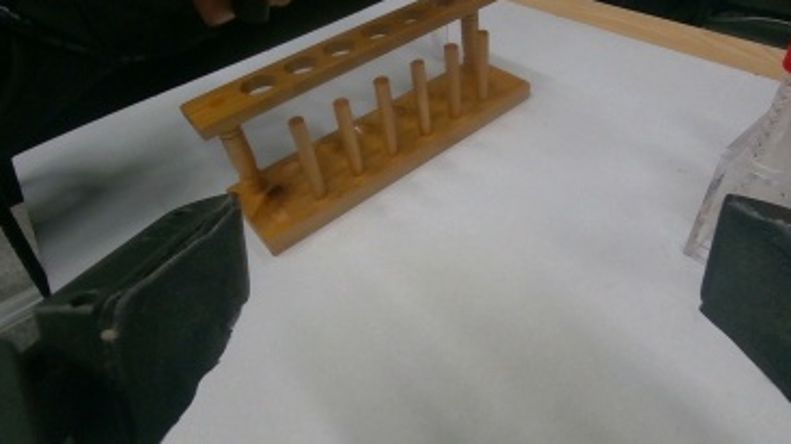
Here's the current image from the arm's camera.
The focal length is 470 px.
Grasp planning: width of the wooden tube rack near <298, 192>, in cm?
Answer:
Maybe 10.4 cm.
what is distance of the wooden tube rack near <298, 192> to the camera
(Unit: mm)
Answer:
Around 312 mm.
